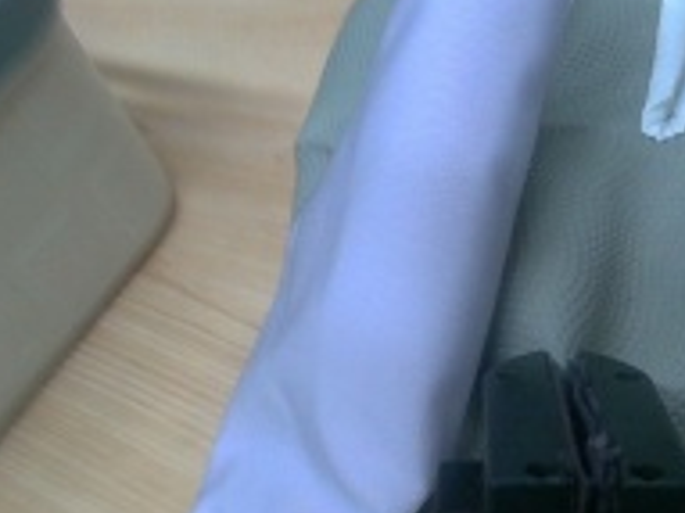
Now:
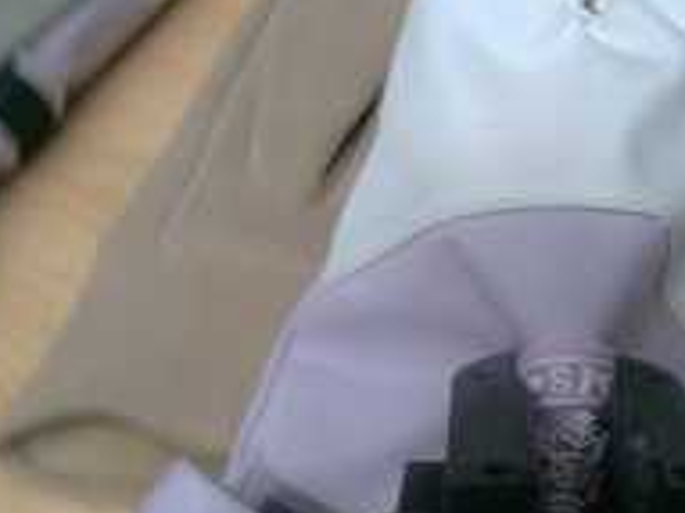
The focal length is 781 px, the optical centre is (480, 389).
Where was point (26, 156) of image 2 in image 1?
out of view
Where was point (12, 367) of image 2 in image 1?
out of view
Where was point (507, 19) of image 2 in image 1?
out of view
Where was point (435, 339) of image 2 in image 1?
moved
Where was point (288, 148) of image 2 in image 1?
out of view
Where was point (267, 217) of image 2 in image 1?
out of view
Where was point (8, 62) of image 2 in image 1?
out of view
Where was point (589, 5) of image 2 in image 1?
out of view
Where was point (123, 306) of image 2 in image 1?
out of view
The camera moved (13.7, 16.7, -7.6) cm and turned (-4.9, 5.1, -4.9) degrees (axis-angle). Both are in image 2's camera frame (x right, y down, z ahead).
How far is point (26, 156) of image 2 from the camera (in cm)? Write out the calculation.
Match in image 1: out of view, so can't triangulate
Depth ≈ 21.8 cm
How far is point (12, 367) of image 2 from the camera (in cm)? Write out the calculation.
Match in image 1: out of view, so can't triangulate
Depth ≈ 18.8 cm
